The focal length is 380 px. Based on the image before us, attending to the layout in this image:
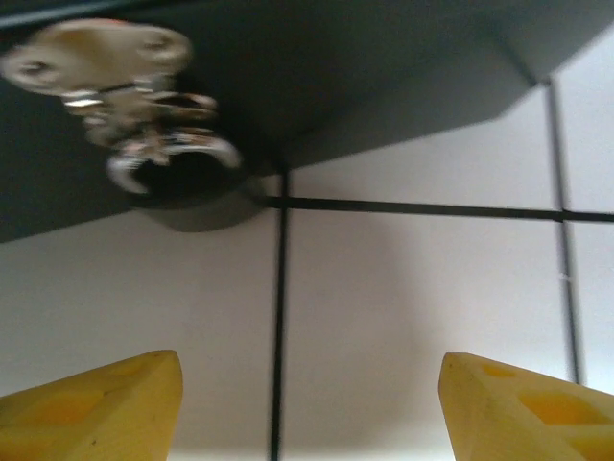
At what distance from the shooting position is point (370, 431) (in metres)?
0.119

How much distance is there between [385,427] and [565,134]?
0.406 ft

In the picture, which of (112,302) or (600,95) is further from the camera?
(600,95)

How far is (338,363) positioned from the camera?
12.1 cm

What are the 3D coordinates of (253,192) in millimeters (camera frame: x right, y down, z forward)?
(-15, -12, 112)

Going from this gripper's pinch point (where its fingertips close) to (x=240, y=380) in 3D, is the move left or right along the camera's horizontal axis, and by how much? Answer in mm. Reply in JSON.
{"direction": "left", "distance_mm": 22}

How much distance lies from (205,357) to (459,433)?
7.5 centimetres

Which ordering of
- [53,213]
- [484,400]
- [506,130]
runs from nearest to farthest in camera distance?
1. [484,400]
2. [53,213]
3. [506,130]

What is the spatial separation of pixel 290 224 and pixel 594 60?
0.136 m

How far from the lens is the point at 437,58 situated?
82 millimetres

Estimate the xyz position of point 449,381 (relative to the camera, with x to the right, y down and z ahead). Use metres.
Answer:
(0.034, 0.035, 0.089)

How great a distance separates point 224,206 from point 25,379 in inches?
3.24

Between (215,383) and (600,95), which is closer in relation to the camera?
(215,383)

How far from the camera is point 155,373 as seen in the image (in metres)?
0.080

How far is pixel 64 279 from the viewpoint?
12.0 cm

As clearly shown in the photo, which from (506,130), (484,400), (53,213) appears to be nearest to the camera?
(484,400)

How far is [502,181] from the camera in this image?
0.136 m

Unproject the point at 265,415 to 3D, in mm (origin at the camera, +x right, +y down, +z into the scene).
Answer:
(-12, 57, 117)

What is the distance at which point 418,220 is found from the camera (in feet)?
0.431

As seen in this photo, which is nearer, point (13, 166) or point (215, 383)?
point (13, 166)

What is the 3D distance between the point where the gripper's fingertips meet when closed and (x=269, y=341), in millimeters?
30

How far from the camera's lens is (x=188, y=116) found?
7.6 centimetres

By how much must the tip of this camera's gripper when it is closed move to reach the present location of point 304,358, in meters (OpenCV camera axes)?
(-0.002, 0.006, 0.027)

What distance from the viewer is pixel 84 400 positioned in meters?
0.071

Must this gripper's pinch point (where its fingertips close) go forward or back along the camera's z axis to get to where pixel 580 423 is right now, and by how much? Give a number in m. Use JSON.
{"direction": "back", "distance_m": 0.026}

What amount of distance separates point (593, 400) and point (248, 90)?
0.281ft

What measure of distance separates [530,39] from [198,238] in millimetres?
106
